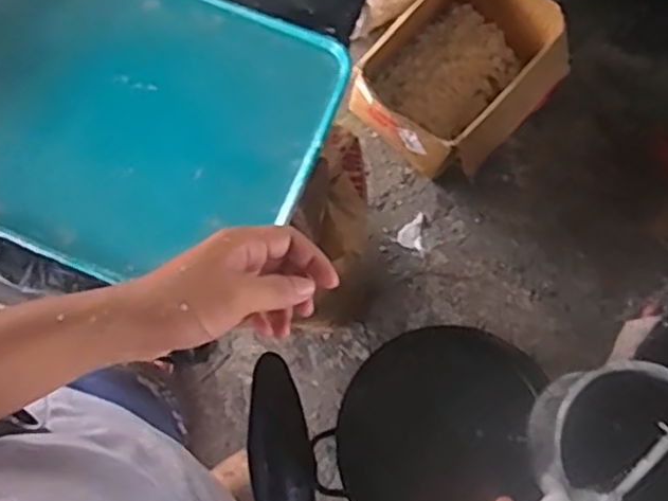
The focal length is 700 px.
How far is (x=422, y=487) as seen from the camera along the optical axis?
3.513ft

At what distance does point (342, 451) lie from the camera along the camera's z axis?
1087mm

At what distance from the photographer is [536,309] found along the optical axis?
1.452 metres

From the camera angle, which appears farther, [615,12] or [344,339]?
[615,12]

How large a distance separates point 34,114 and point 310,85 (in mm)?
309

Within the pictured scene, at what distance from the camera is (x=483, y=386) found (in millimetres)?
1075

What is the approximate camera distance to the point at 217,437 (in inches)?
53.10

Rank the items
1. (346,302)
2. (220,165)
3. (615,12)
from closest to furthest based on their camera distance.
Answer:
(220,165)
(346,302)
(615,12)

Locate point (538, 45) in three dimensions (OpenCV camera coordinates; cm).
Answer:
(40.5, -40.9, 140.1)

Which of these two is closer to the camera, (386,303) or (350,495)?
(350,495)

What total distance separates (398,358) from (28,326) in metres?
0.751

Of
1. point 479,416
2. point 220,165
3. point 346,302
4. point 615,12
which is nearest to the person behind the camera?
point 220,165

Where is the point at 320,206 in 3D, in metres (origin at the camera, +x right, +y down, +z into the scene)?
(-0.016, -0.052, 0.811)

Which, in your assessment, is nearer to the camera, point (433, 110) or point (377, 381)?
point (377, 381)

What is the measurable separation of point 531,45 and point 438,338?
67.5 cm

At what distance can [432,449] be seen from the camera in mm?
1077

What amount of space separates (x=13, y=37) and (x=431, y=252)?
92.6 cm

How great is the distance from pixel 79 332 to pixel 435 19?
126.6cm

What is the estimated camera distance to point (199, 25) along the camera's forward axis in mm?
782

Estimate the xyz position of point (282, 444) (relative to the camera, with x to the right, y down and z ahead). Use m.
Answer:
(-0.076, 0.279, 1.038)

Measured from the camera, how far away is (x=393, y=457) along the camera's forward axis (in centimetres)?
107.9

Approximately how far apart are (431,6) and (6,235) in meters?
0.980

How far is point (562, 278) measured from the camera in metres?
1.462
